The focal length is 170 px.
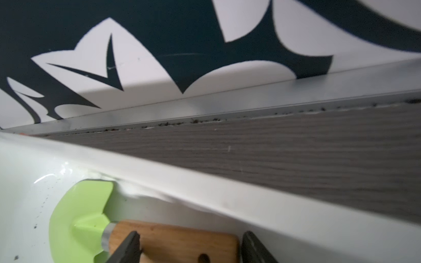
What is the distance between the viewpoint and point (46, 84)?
18.1cm

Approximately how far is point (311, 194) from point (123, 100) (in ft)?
0.641

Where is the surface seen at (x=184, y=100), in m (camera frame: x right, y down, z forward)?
(-0.027, -0.029, 0.174)

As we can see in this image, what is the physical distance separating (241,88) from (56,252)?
7.85 inches

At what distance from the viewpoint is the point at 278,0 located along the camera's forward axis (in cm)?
10.1

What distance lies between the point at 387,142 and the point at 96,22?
0.623 feet

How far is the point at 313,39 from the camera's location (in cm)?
12.0

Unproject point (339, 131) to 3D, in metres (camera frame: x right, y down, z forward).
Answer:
(0.076, 0.000, 0.111)

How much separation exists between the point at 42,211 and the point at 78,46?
148 millimetres

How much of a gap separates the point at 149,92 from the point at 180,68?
49 mm

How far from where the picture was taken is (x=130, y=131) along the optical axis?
0.177 m

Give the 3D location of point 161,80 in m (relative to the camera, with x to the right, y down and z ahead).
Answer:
(-0.047, -0.045, 0.161)

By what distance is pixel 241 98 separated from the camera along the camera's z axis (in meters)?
0.153

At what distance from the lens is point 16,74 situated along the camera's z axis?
0.172m

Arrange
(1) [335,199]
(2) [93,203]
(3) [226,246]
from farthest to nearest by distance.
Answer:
(2) [93,203]
(1) [335,199]
(3) [226,246]

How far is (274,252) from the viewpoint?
92 millimetres

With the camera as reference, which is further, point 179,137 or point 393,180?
point 179,137

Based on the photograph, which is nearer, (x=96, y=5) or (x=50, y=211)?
(x=96, y=5)

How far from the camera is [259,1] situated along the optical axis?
0.102m

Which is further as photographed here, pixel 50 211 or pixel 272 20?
pixel 50 211

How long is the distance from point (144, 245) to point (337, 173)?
4.32 inches

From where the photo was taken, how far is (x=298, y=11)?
0.105 m

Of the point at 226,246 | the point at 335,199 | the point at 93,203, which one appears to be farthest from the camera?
the point at 93,203
